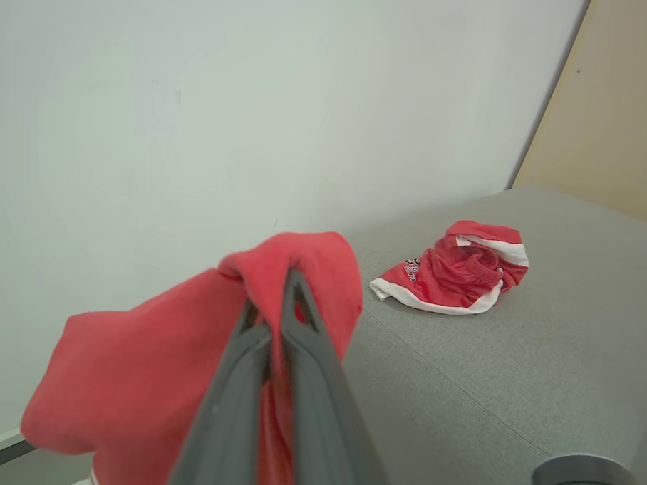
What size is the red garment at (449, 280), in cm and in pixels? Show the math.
Real size ≈ 21.4 cm
Edges: (412, 307), (519, 233)
Apparent size = √((519 − 412)² + (307 − 233)²) = 130 px
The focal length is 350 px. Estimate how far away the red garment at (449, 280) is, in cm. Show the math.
Distance from the camera = focal length × real size ÷ apparent size = 350 × 21.4 ÷ 130 = 57.6 cm
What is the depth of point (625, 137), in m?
1.014
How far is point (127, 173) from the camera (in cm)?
52.0
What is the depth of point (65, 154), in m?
0.459
